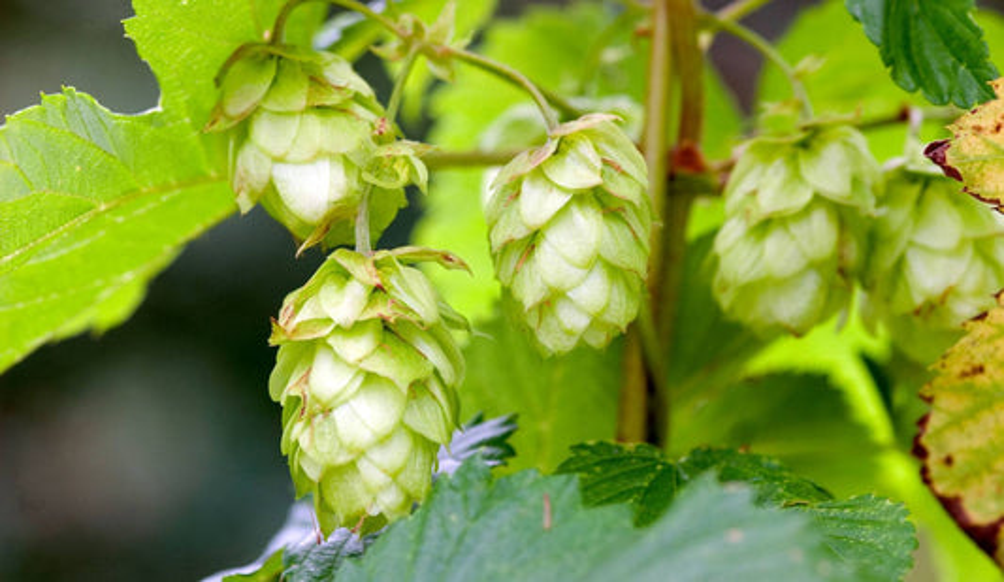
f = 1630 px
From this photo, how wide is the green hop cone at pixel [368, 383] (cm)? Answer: 2.6 cm.
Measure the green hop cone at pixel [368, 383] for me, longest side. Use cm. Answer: 3.9 cm.
